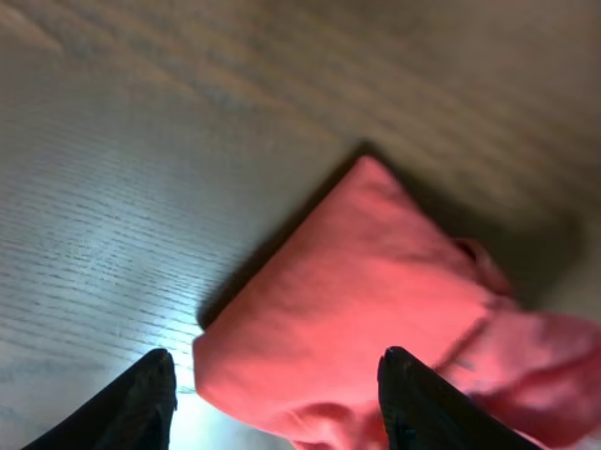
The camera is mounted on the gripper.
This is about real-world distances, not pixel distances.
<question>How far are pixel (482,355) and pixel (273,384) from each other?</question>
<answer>About 0.115 m.</answer>
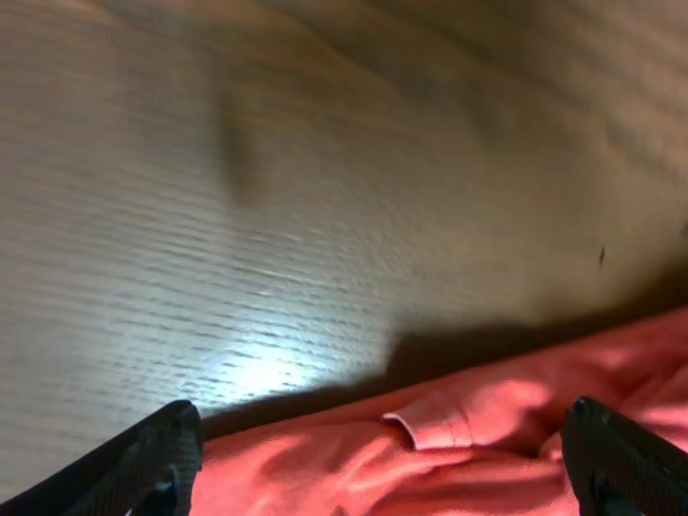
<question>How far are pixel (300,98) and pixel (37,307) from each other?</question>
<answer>About 0.107 m.</answer>
